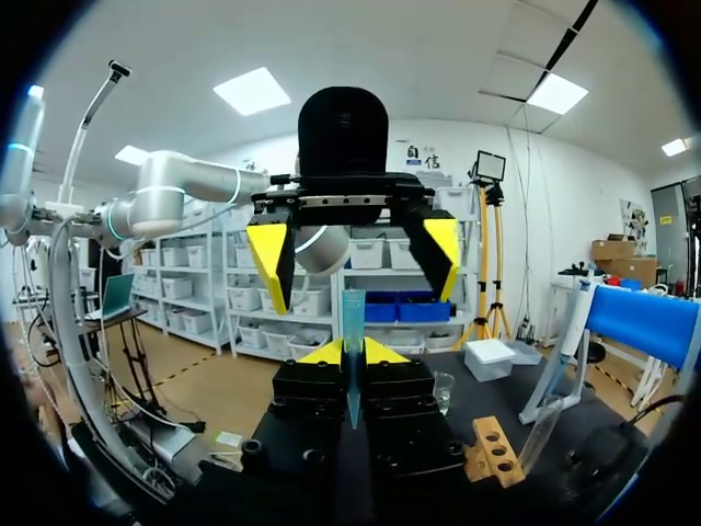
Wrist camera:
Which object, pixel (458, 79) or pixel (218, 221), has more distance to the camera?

pixel (218, 221)

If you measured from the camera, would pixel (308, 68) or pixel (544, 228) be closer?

pixel (308, 68)

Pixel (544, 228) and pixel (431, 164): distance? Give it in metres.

1.58

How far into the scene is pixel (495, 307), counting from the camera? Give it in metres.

1.73

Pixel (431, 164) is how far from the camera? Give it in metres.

2.26

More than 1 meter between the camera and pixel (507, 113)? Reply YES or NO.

YES

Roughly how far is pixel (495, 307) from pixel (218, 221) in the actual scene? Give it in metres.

2.92

